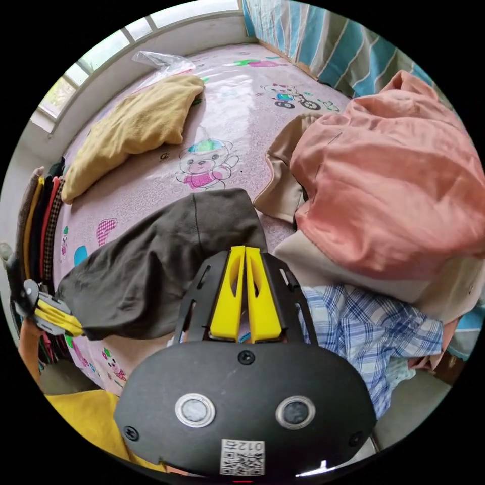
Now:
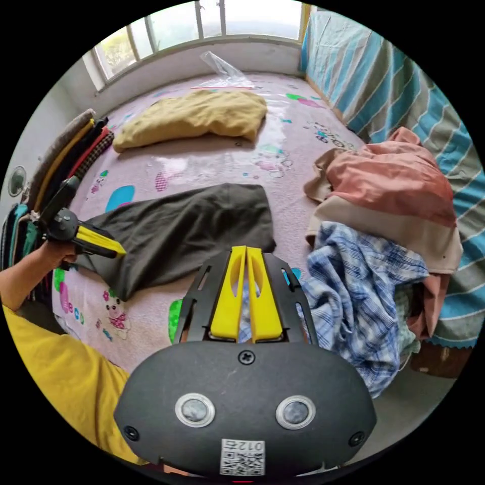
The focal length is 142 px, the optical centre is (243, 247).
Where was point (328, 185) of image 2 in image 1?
[297, 186]
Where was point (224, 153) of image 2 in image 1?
[147, 179]
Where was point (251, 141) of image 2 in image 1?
[179, 145]
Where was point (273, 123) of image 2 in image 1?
[212, 104]
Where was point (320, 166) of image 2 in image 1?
[278, 156]
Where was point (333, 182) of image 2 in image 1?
[304, 185]
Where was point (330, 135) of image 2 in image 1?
[296, 96]
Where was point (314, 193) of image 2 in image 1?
[277, 207]
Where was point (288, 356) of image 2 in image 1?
on the gripper
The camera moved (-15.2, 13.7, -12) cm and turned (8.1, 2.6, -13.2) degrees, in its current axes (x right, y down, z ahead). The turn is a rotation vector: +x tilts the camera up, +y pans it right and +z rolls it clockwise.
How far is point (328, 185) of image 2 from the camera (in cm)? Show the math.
Match in image 1: (297, 186)
Lens distortion: too large to triangulate
Estimated depth: about 37.2 cm
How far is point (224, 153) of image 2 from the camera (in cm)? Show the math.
Match in image 1: (147, 179)
Lens distortion: too large to triangulate
Estimated depth: about 43.3 cm
